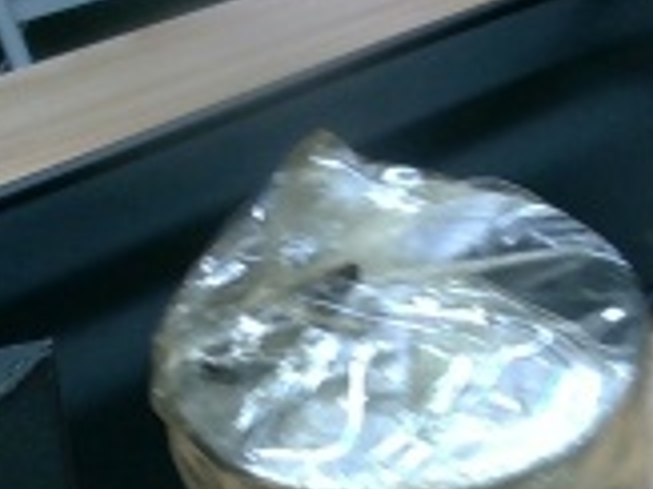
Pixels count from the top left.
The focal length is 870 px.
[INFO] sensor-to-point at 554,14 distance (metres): 0.441
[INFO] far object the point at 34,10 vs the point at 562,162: point at 34,10
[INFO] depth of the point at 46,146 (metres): 0.437
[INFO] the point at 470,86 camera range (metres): 0.387
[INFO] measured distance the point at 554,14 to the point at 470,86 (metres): 0.088
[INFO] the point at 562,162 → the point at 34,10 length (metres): 1.344
